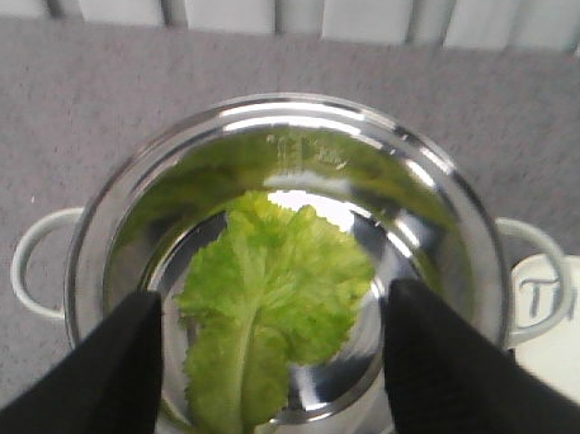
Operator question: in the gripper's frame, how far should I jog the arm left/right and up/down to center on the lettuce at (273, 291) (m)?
0.005 m to the right, 0.140 m down

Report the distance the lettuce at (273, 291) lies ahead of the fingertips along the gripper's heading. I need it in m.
0.232 m

